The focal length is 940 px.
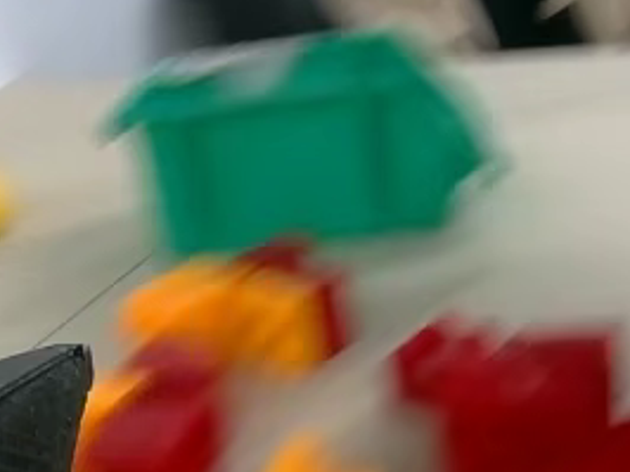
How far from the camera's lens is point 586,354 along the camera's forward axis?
274 millimetres

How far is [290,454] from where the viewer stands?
0.26m

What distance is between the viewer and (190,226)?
18.35 inches

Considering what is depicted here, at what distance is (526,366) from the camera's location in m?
0.27

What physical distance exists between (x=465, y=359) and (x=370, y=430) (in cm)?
4.9

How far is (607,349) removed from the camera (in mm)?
276

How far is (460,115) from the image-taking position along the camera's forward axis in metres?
0.44

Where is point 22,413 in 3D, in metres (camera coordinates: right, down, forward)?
(-0.025, 0.016, 0.081)

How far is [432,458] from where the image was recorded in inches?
11.51

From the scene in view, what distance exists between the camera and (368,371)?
35.1cm

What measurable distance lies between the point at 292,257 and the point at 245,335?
5.1 cm

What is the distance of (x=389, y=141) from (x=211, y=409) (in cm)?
19.5

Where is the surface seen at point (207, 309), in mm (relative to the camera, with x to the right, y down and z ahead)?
(-40, 28, 349)

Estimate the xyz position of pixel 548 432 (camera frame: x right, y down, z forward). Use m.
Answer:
(0.065, 0.054, 0.253)

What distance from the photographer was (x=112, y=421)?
0.28 m
